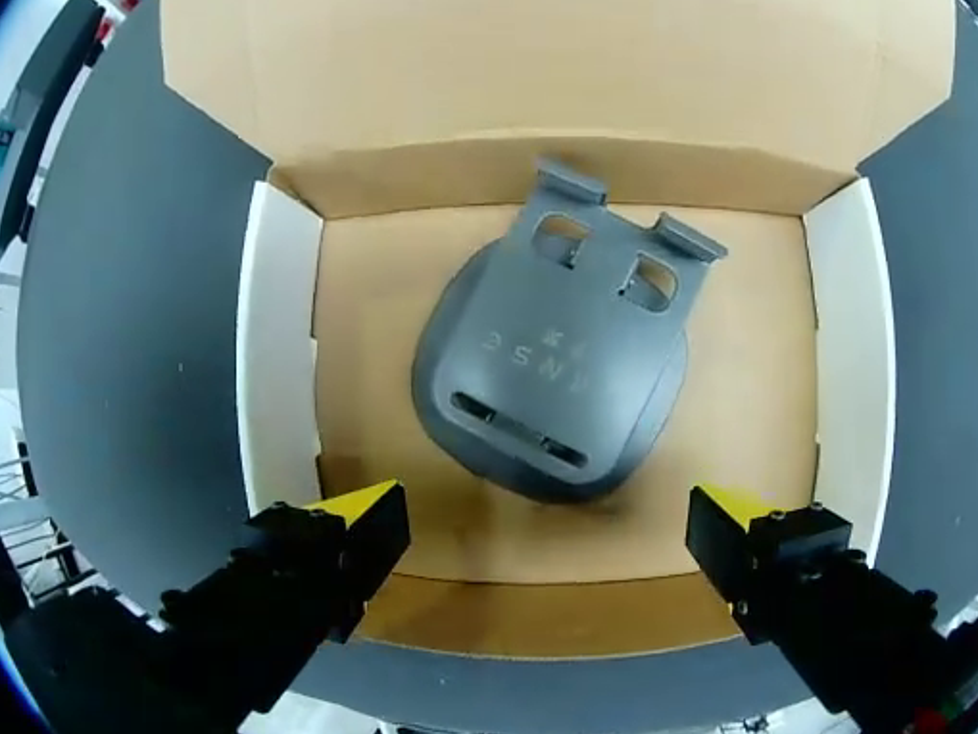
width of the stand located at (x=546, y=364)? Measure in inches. It's about 3.1 in across.
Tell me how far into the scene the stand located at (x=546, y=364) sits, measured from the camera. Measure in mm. Depth: 107 mm.
